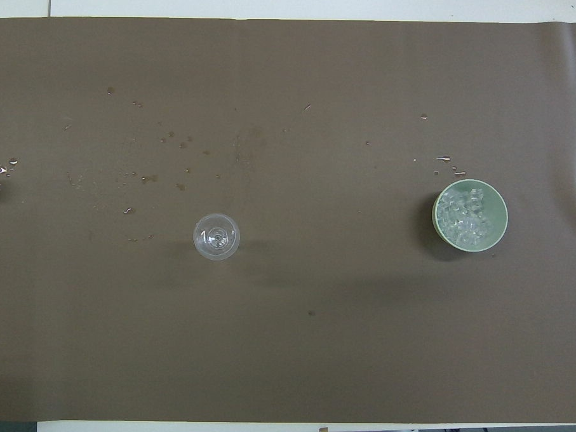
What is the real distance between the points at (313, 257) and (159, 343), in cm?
33.7
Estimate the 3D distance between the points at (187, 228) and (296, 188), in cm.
22.8
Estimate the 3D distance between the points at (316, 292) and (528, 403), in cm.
44.1
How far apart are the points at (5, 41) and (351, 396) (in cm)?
97.9
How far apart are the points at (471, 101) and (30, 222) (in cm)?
91.0
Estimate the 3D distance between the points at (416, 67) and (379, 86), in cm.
8.6
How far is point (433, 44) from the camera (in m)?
0.890
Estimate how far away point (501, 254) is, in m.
0.844
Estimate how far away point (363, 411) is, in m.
0.814
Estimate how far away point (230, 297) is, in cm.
83.9
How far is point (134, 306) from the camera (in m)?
0.838
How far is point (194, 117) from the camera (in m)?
0.880
